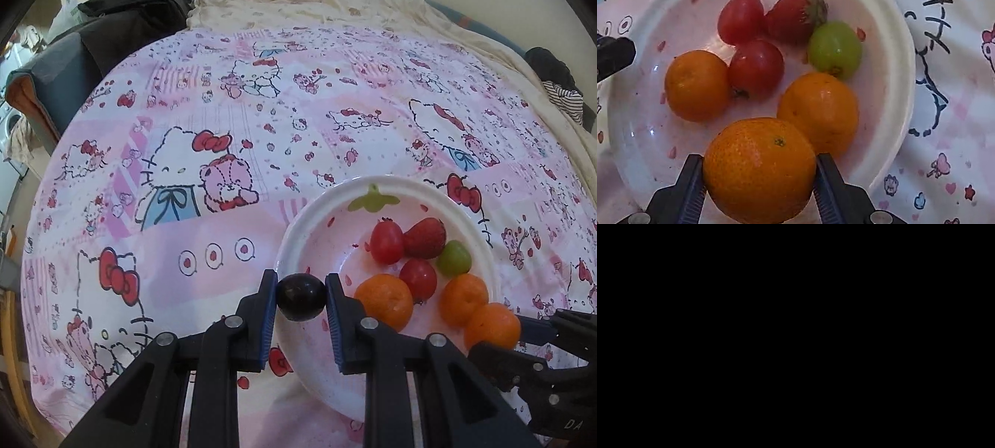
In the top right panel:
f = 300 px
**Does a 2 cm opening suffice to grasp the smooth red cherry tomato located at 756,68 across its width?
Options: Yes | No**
No

